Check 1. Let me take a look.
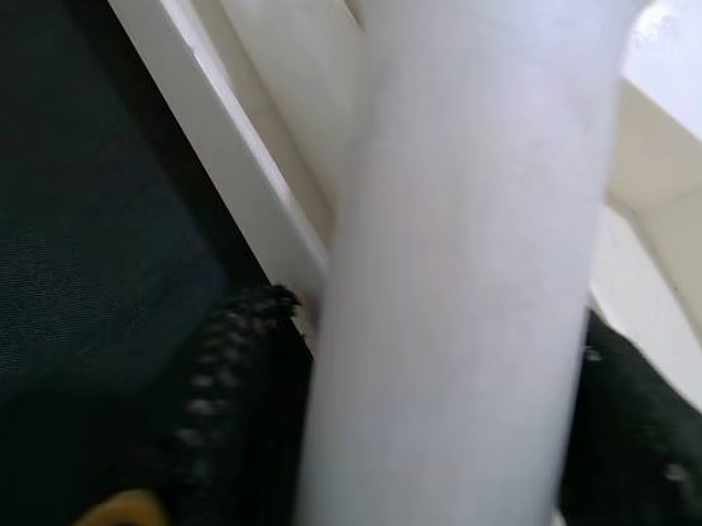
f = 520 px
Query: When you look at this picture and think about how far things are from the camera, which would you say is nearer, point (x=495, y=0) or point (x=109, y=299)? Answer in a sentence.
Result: Of point (x=109, y=299) and point (x=495, y=0), the one nearer the lens is point (x=495, y=0).
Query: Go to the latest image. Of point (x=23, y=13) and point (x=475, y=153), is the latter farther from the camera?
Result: No
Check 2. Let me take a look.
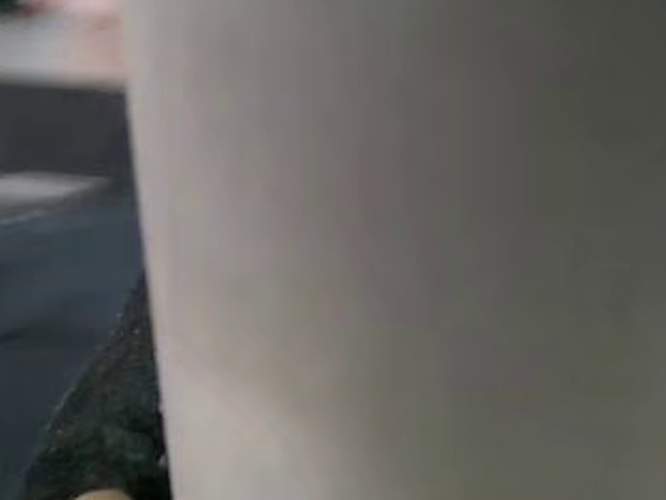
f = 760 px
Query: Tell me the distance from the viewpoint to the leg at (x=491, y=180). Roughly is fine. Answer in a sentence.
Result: The leg at (x=491, y=180) has a depth from the camera of 2 in.
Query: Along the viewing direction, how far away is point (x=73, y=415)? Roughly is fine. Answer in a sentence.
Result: The estimated depth of point (x=73, y=415) from the camera is 3 in.
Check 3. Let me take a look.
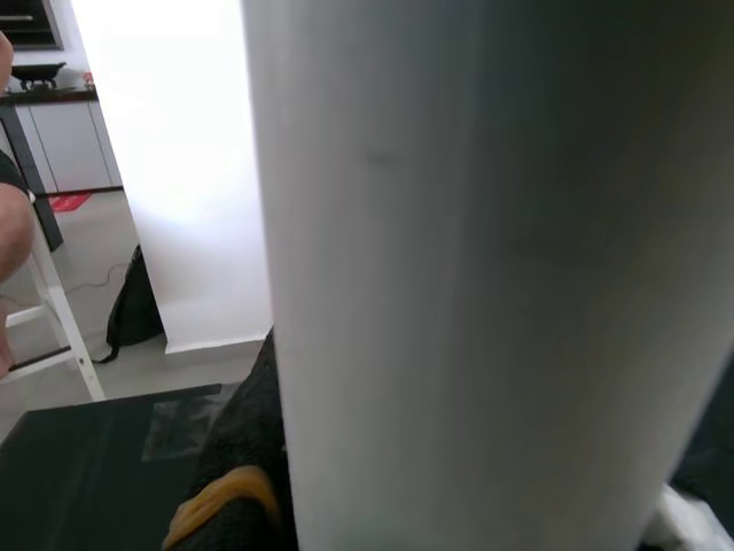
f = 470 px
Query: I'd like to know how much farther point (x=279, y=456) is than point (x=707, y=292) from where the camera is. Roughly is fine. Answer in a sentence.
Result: Measured from the camera, point (x=279, y=456) sits behind point (x=707, y=292) by 1 in.
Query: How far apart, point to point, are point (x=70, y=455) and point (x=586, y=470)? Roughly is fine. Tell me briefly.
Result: The distance of point (x=70, y=455) from point (x=586, y=470) is about 14 in.
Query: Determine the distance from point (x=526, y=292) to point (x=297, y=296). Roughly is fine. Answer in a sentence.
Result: A straight line from point (x=526, y=292) to point (x=297, y=296) would be 1 in long.
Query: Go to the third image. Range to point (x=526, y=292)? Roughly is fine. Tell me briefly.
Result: Looking through the camera, point (x=526, y=292) is about 2 in away.
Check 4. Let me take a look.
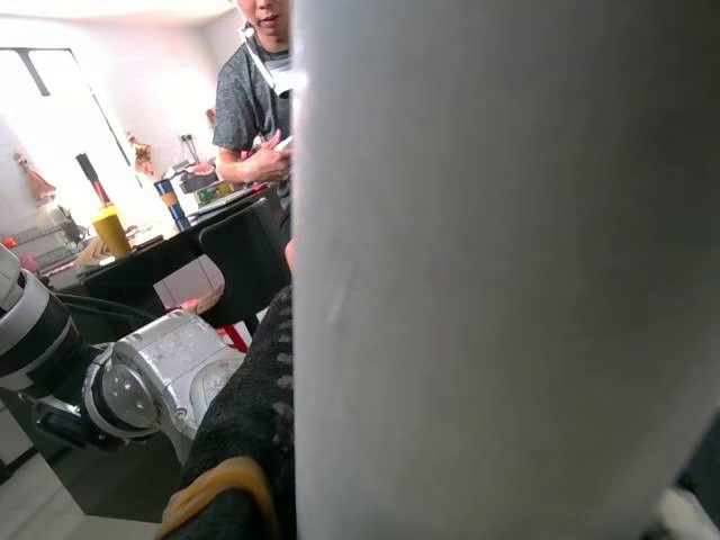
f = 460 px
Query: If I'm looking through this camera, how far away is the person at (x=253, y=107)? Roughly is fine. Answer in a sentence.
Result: The distance from the camera to the person at (x=253, y=107) is 51 in.
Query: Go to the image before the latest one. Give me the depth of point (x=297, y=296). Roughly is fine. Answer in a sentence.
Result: The distance between the camera and point (x=297, y=296) comes out to 2 in.
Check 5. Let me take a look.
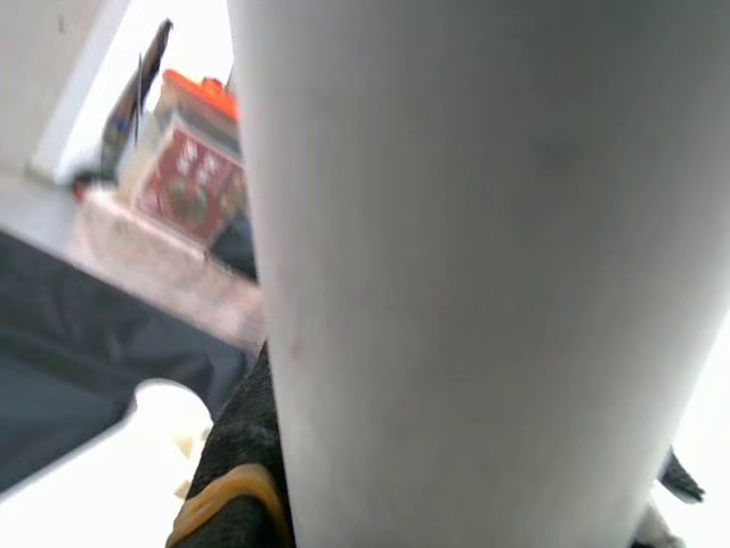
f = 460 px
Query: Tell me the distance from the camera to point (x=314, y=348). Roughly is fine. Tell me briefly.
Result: Point (x=314, y=348) appears at a camera distance of 2 in.
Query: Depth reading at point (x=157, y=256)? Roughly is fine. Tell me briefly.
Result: Point (x=157, y=256) is at a depth of 33 in.
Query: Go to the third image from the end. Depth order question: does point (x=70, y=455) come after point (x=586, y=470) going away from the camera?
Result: Yes
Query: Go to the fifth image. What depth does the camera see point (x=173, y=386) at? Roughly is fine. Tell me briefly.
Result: Along the camera's viewing axis, point (x=173, y=386) is 16 in out.
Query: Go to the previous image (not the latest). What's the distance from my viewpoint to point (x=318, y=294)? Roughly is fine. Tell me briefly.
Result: The z-distance from the camera to point (x=318, y=294) is 2 in.
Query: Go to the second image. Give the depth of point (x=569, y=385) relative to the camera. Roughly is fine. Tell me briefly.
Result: The depth at point (x=569, y=385) is 2 in.
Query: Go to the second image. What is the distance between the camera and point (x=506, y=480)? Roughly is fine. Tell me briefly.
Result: The camera is separated from point (x=506, y=480) by 2 in.
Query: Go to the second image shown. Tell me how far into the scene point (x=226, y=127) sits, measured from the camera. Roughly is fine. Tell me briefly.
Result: The distance between the lens and point (x=226, y=127) is 2 in.
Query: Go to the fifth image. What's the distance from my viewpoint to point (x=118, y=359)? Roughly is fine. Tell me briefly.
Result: The range from the camera to point (x=118, y=359) is 16 in.
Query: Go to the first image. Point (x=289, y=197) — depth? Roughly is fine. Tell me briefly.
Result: Point (x=289, y=197) has a depth from the camera of 4 in.
